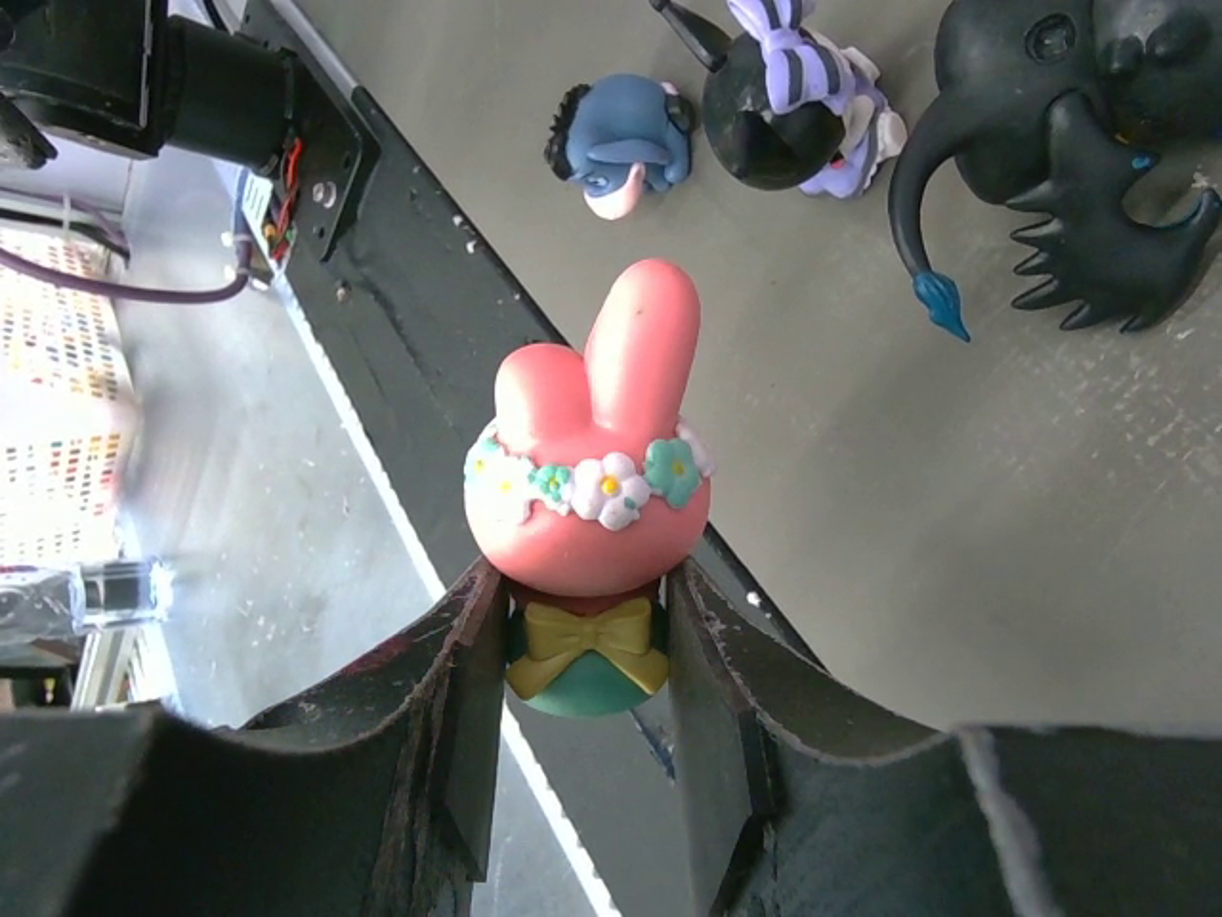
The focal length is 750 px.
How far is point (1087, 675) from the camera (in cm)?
15.6
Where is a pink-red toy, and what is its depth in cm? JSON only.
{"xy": [587, 472], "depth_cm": 11.5}
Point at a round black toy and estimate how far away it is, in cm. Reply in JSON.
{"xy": [1051, 85], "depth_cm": 13.1}
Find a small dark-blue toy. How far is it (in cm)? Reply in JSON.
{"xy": [621, 128], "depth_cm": 21.1}
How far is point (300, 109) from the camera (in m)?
0.394
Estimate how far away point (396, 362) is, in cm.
34.5
